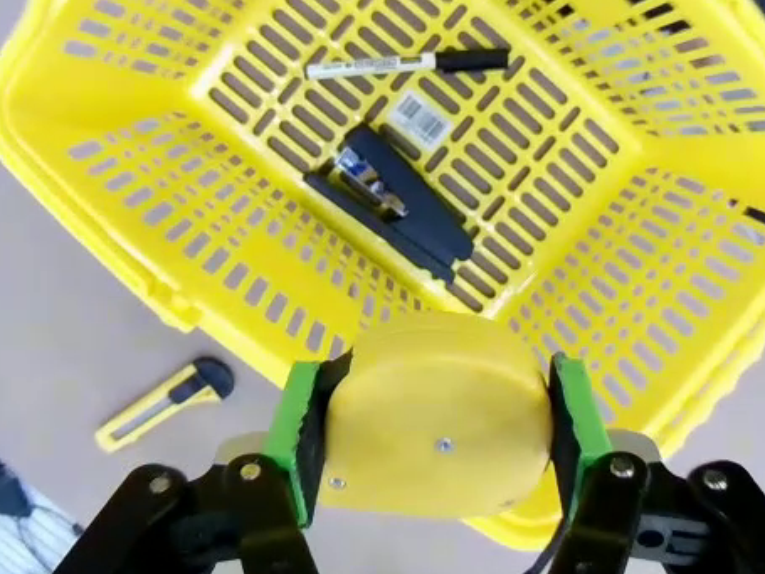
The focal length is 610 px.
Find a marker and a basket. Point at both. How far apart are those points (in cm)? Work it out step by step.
Marker: pixel (476, 58), depth ~ 39.2 cm
Basket: pixel (649, 179), depth ~ 39.7 cm
Difference in the image plane ~ 14.3 cm
Depth difference = 39.7 - 39.2 = 0.5 cm
Straight-line distance = sqrt(difference in the image plane**2 + depth difference**2) = sqrt(14.3**2 + 0.5**2) = 14.3 cm
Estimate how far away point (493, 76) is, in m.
0.41
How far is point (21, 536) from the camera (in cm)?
60.2
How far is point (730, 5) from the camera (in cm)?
23.3
